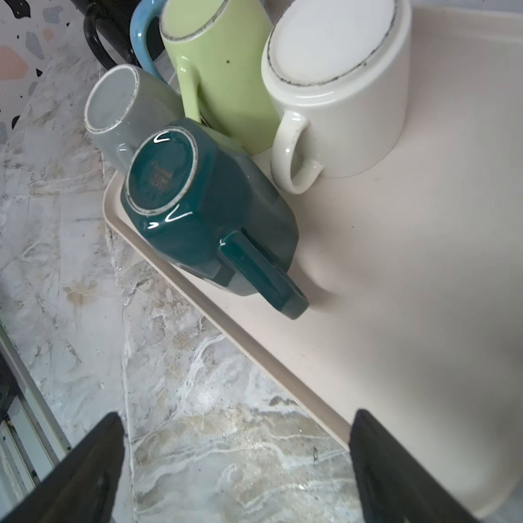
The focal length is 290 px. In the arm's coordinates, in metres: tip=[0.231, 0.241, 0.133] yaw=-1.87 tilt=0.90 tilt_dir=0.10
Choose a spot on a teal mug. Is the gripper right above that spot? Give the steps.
Teal mug: at (207, 209)
Going straight down, the gripper lands at: (316, 399)
Gap right in the image ≈ -0.023 m
Gap up in the image ≈ 0.084 m
Image right, in the arm's axes = (cos(yaw), sin(yaw)) = (cos(-1.87), sin(-1.87)) = (-0.295, -0.956)
Image up, in the arm's axes = (-sin(yaw), cos(yaw)) = (0.956, -0.295)
Move = gap right × image right + gap up × image up = -0.023 × (-0.295, -0.956) + 0.084 × (0.956, -0.295) = (0.087, -0.003) m
Target = tip + move = (0.231, 0.241) + (0.087, -0.003) = (0.318, 0.238) m
Length of the move = √(0.087² + (-0.003)²) = 0.087 m
Lined up (within 0.02 m)? 0.087 ≥ 0.02, so no
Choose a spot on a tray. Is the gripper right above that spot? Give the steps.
Tray: at (477, 260)
Going straight down, the gripper lands at: (316, 399)
Gap right in the image ≈ 0.101 m
Gap up in the image ≈ 0.074 m
Image right, in the arm's axes = (cos(yaw), sin(yaw)) = (cos(-1.87), sin(-1.87)) = (-0.295, -0.956)
Image up, in the arm's axes = (-sin(yaw), cos(yaw)) = (0.956, -0.295)
Move = gap right × image right + gap up × image up = 0.101 × (-0.295, -0.956) + 0.074 × (0.956, -0.295) = (0.041, -0.118) m
Target = tip + move = (0.231, 0.241) + (0.041, -0.118) = (0.272, 0.123) m
Length of the move = √(0.041² + (-0.118)²) = 0.125 m
Lined up (within 0.02 m)? 0.125 ≥ 0.02, so no
